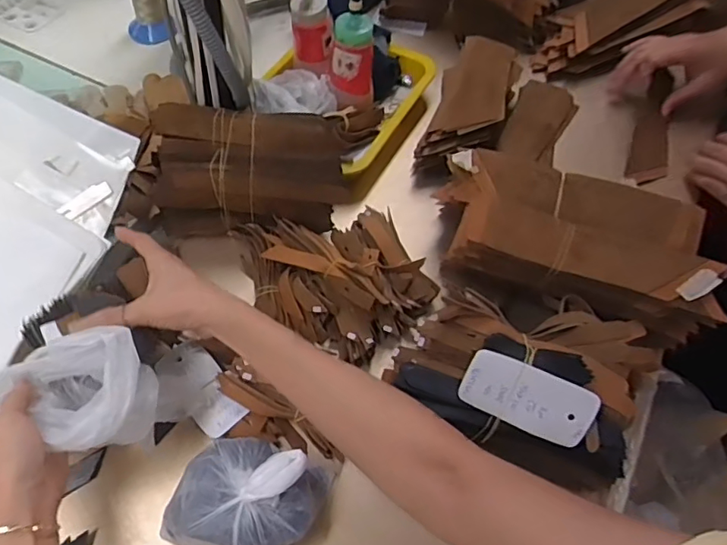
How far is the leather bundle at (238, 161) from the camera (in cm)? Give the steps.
Opposite edges: (150, 191), (349, 193)
Actual size ≈ 21.8 cm
Size in pixels = sqrt((349 - 150)^2 + (193 - 191)^2) = 199 px
Focal length ≈ 540 px
Depth = focal length * actual size / size in pixels = 540 * 21.8 / 199 = 59.2 cm
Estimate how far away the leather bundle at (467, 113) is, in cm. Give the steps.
Opposite edges: (488, 38), (438, 172)
Actual size ≈ 18.3 cm
Size in pixels = sqrt((488 - 438)^2 + (172 - 38)^2) = 143 px
Depth = focal length * actual size / size in pixels = 540 * 18.3 / 143 = 69.1 cm
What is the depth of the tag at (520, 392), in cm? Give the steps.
Opposite edges: (466, 370), (594, 425)
Actual size ≈ 11.9 cm
Size in pixels = sqrt((594 - 466)^2 + (425 - 370)^2) = 139 px
Depth = focal length * actual size / size in pixels = 540 * 11.9 / 139 = 46.2 cm
